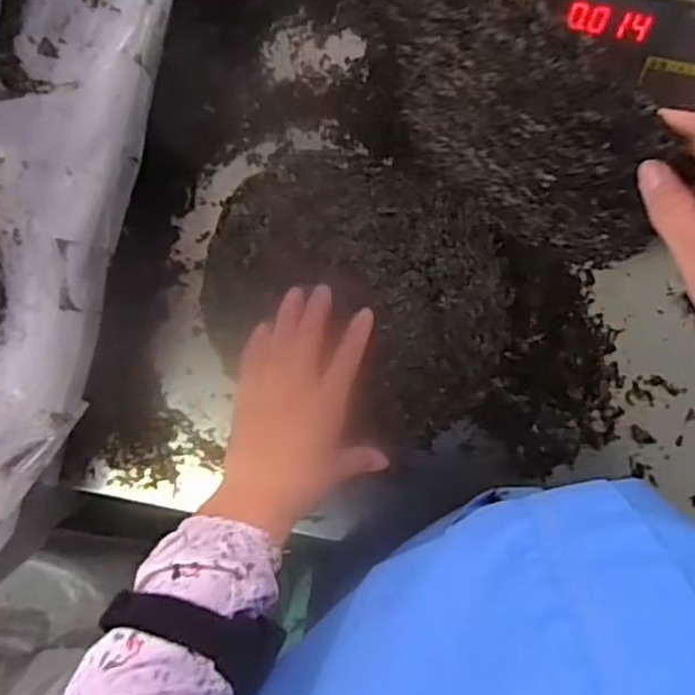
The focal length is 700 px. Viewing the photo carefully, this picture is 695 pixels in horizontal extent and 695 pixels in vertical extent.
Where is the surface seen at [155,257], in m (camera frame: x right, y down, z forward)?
(-0.168, -0.085, 0.645)

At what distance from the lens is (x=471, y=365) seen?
53.2 cm

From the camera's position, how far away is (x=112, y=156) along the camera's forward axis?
493mm

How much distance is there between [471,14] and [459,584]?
0.824 ft

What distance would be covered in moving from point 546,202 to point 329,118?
0.300 meters

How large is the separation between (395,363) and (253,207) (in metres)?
0.167

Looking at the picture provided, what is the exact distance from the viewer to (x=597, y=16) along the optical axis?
0.388 meters

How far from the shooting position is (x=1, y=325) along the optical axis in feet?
1.534

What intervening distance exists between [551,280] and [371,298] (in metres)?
0.199

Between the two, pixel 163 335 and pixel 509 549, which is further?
pixel 163 335

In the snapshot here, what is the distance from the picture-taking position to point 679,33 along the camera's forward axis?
38.8 cm

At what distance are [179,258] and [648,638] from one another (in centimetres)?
51.8

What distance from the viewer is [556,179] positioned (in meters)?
0.373

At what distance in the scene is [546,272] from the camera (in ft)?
2.063

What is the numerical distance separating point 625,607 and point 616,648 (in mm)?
17

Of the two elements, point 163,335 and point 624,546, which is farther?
point 163,335

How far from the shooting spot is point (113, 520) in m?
0.773

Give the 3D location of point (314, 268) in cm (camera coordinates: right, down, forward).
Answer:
(-2.2, -6.3, 54.0)

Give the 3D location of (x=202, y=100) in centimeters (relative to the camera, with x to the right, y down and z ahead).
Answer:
(-12.7, -22.7, 63.1)

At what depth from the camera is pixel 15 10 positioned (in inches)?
18.37
